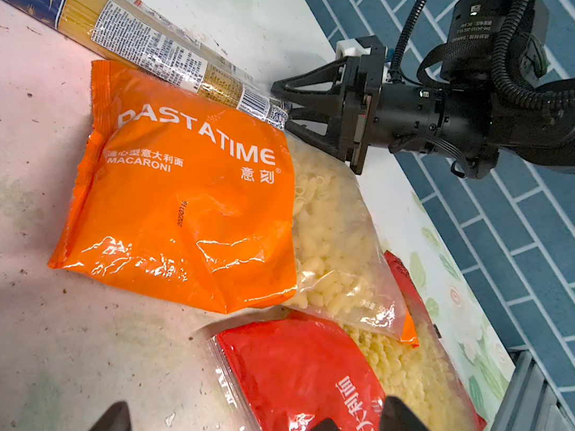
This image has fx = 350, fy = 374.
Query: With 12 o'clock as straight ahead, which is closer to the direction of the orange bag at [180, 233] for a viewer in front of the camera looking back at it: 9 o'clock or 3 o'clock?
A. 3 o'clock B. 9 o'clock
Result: A. 3 o'clock
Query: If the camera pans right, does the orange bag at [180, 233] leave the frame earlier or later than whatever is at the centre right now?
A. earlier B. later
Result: A. earlier
